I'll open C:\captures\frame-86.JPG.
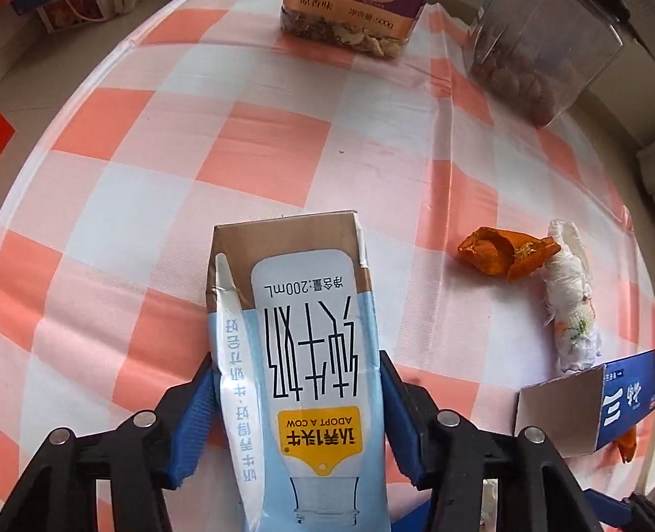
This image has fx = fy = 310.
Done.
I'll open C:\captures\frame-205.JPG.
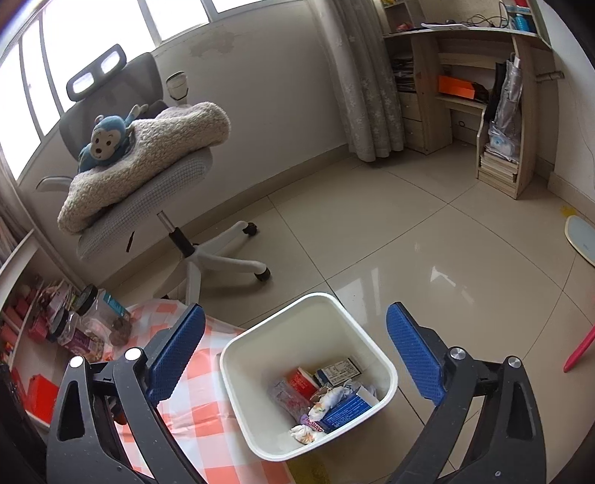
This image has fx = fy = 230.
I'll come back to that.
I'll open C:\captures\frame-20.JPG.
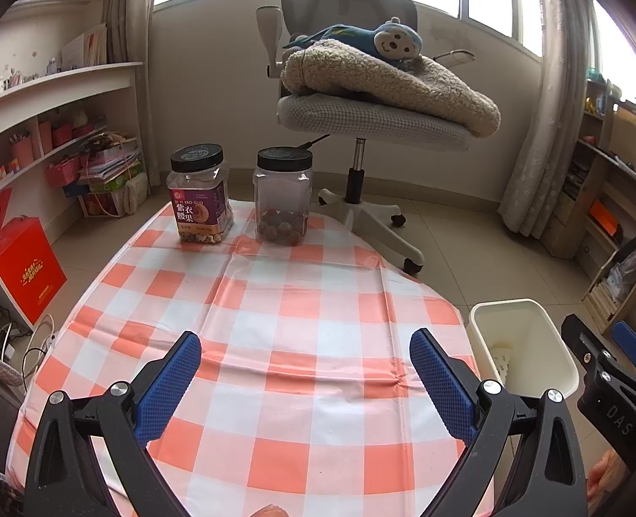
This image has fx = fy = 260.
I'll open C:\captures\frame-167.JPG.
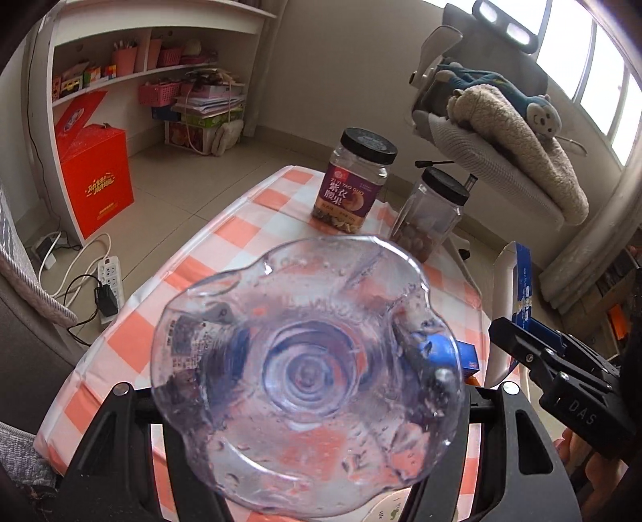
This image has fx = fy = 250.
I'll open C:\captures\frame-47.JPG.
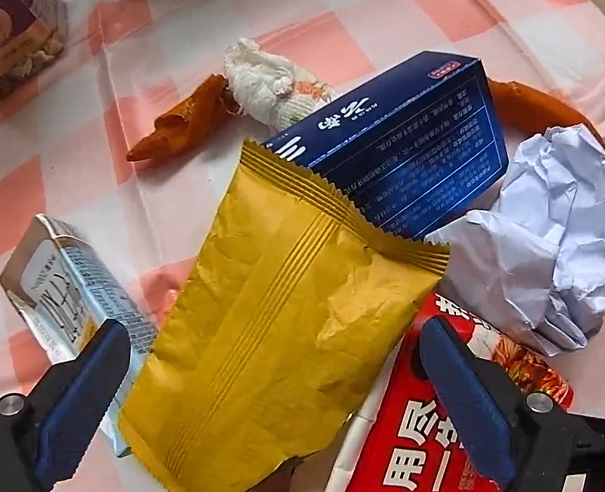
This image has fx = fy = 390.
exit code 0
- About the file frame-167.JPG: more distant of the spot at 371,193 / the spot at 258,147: The spot at 258,147
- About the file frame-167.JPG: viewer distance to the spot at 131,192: 67.6 cm
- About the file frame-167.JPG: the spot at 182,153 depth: 100.3 cm
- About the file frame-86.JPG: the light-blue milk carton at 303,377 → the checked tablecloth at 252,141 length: 11.8 cm
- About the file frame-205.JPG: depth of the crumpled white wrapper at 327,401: 37.1 cm
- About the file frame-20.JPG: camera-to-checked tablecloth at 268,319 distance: 33.6 cm
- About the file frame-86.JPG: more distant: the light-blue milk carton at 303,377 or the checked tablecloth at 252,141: The checked tablecloth
